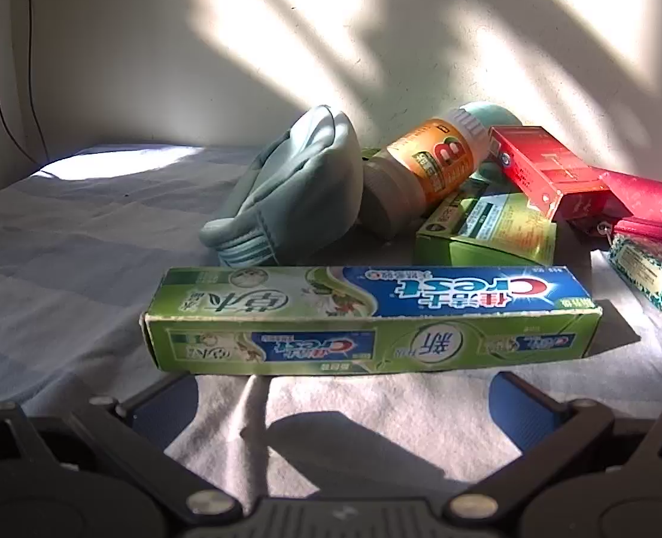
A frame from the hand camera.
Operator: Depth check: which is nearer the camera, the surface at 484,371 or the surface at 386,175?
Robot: surface at 484,371
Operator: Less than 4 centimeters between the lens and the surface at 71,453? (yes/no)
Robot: no
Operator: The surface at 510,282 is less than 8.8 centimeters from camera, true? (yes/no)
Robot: no
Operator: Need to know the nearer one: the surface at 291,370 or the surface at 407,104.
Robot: surface at 291,370
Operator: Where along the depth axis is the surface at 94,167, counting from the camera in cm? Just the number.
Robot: 43.9
